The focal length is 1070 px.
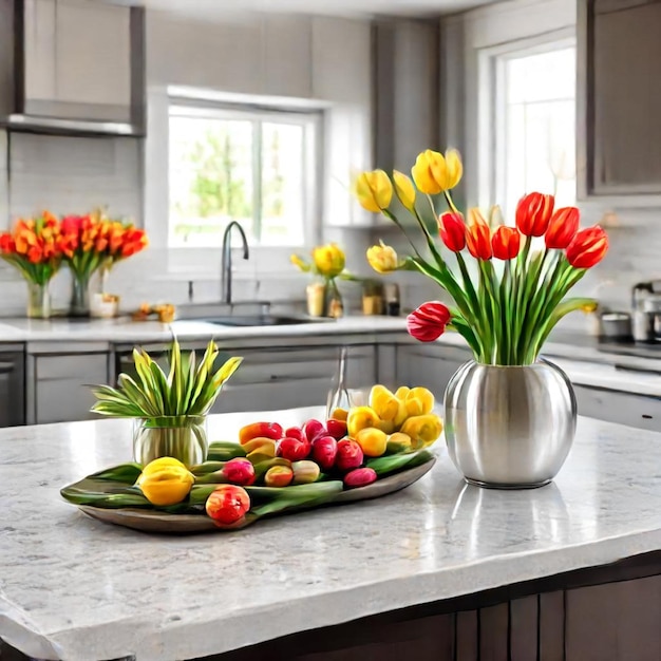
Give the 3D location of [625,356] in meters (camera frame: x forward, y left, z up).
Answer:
(4.00, -1.10, -0.10)

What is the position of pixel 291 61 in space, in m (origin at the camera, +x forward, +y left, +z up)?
(5.03, 0.18, 1.26)

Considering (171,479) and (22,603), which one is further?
(171,479)

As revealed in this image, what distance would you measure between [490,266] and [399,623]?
25.3 inches

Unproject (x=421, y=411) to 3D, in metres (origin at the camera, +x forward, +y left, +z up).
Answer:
(1.99, -0.17, -0.15)

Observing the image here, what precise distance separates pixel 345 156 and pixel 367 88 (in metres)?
0.36

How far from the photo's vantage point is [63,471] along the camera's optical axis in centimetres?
195

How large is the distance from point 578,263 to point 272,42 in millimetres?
3554

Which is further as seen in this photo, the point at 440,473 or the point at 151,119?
the point at 151,119

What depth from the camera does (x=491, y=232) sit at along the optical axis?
1.75 meters

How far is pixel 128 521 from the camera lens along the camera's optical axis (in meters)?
1.51

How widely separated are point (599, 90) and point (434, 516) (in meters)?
2.85

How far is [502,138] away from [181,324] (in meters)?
1.74

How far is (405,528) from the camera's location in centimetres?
155

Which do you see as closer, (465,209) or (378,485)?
(378,485)

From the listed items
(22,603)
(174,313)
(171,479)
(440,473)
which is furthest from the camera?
(174,313)

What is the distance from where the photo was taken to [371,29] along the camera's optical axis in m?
5.18

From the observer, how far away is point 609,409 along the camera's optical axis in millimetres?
3605

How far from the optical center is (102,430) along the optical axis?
7.79ft

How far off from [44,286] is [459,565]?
3579mm

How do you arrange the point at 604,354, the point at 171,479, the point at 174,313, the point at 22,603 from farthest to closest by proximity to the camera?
the point at 174,313 → the point at 604,354 → the point at 171,479 → the point at 22,603

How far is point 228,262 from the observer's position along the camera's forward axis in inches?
202

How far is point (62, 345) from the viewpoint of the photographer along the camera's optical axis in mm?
4078
